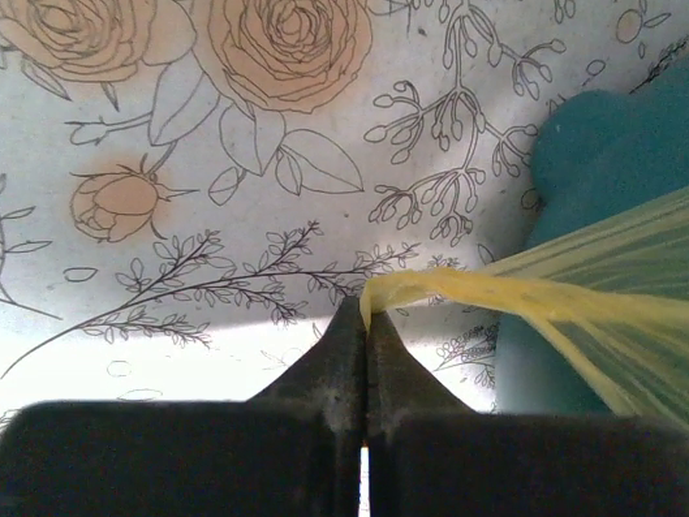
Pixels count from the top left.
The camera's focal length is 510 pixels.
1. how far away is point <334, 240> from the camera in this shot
~14.1 cm.
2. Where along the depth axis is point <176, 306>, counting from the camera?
~13.6 cm.
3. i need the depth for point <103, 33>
~10.2 cm.
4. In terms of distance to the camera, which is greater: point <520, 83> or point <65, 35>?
Point <520, 83>.
